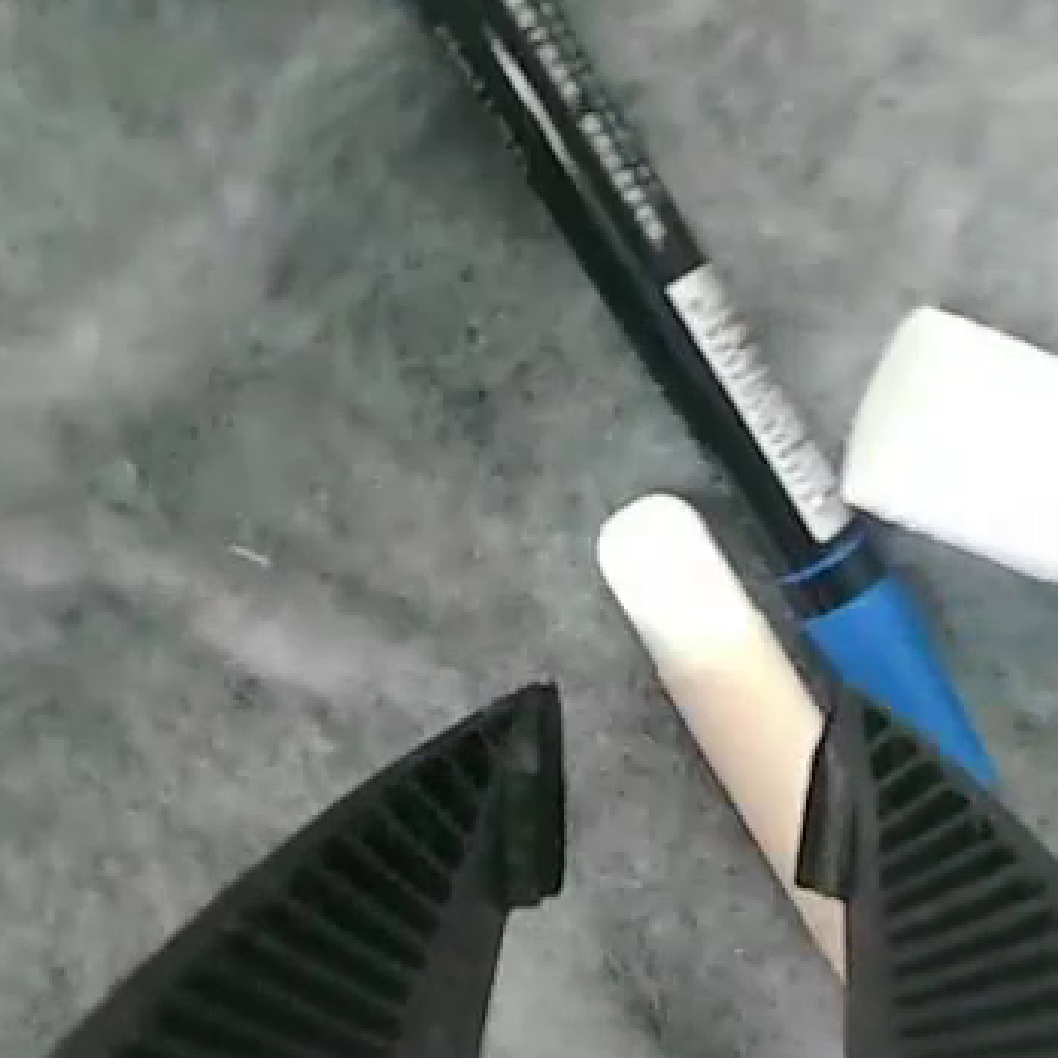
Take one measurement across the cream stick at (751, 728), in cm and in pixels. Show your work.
Actual size ≈ 1.3 cm
Edges: (703, 757), (810, 694)
Size in pixels = sqrt((810 - 703)^2 + (757 - 694)^2) = 124 px
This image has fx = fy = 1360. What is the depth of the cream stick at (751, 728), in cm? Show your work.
Distance from the camera = focal length * actual size / size in pixels = 1360 * 1.3 / 124 = 14.3 cm
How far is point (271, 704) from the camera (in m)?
0.140
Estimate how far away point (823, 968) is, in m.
0.146
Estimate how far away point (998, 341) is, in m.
0.127
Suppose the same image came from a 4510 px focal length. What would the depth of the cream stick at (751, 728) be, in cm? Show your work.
Distance from the camera = focal length * actual size / size in pixels = 4510 * 1.3 / 124 = 47.3 cm
